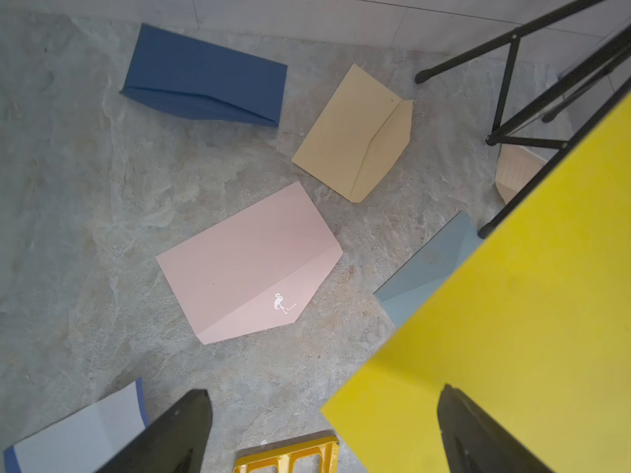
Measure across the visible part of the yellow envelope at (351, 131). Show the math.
True span ≈ 14.3 cm
Endpoints: (321, 112), (395, 160)
Apparent span = √((395 - 321)² + (160 - 112)²) = 88 px
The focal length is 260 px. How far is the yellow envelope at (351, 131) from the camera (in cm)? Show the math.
Distance from the camera = focal length · true span / apparent span = 260 · 14.3 / 88 = 42.2 cm
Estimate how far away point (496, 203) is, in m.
0.481
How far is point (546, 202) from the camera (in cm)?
12.1
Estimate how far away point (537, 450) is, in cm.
12.9
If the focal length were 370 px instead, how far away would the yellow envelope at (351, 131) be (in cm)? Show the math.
Distance from the camera = focal length · true span / apparent span = 370 · 14.3 / 88 = 60.1 cm
